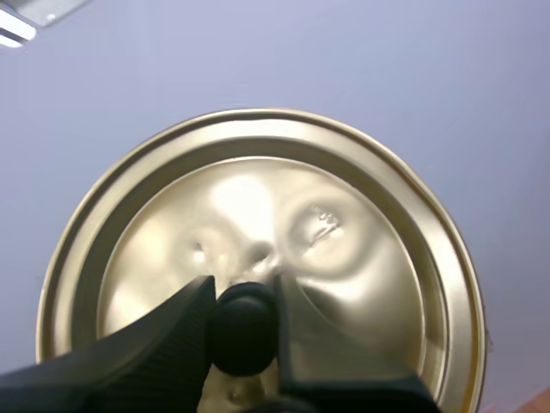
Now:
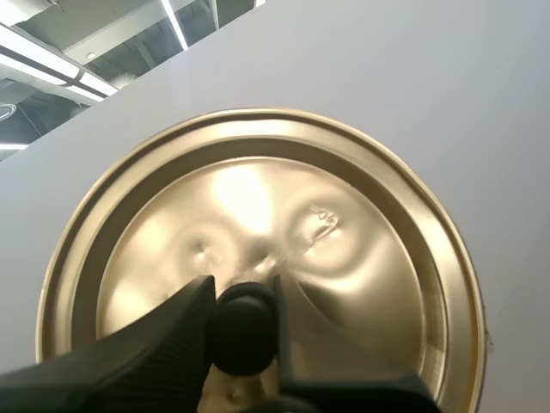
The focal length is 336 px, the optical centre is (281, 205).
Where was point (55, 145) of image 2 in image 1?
out of view
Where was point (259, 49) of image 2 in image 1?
out of view
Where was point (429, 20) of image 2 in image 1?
out of view
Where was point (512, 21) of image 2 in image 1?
out of view
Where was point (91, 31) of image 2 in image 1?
out of view
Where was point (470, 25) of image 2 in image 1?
out of view
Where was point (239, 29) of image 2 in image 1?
out of view
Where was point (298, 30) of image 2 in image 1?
out of view
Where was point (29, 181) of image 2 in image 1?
out of view
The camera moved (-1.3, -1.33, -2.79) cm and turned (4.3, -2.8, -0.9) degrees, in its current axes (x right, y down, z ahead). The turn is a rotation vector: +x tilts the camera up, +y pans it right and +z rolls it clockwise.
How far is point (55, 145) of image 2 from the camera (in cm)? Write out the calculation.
In image 1: out of view, so can't triangulate
Estimated depth ≈ 32.1 cm
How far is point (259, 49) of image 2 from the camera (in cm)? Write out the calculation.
In image 1: out of view, so can't triangulate
Estimated depth ≈ 34.0 cm
